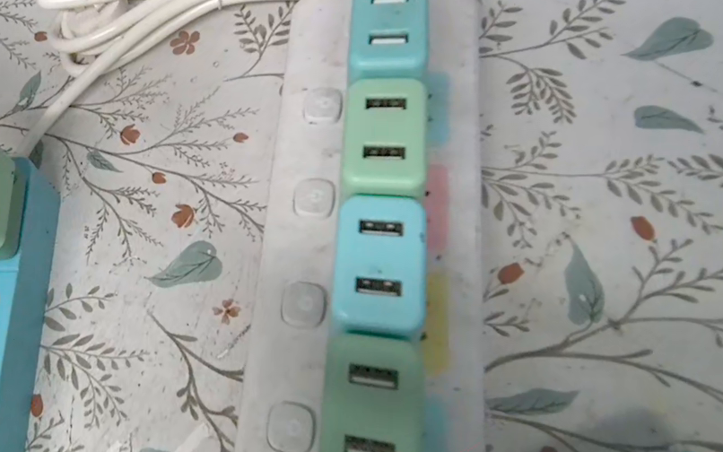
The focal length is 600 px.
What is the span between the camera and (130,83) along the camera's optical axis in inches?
12.23

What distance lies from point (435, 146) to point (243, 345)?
107 millimetres

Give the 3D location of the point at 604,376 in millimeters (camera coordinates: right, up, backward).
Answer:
(79, -50, -259)

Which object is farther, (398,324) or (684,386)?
(684,386)

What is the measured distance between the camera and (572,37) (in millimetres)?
323

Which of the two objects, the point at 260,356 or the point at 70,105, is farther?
the point at 70,105

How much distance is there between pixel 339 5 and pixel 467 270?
130mm

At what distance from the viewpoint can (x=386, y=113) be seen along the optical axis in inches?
8.34

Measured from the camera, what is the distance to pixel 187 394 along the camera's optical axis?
245 mm

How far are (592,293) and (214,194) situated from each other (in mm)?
154

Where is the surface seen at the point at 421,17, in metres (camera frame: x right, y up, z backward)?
(0.018, 0.067, -0.228)

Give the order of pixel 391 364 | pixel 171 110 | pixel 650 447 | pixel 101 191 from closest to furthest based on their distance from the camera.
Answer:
pixel 391 364
pixel 650 447
pixel 101 191
pixel 171 110

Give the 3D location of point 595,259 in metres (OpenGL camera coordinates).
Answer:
(0.082, -0.012, -0.278)

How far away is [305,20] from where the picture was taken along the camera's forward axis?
0.947 feet

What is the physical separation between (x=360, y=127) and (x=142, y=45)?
6.27 inches

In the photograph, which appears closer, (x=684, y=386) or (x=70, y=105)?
(x=684, y=386)

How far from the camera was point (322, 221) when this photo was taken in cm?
24.6

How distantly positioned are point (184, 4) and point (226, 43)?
0.032 metres

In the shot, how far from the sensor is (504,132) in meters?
0.301

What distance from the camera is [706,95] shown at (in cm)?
31.0

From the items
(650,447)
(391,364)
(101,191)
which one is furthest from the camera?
(101,191)

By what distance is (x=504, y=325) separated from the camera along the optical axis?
265mm

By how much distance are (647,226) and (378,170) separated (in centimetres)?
12.8
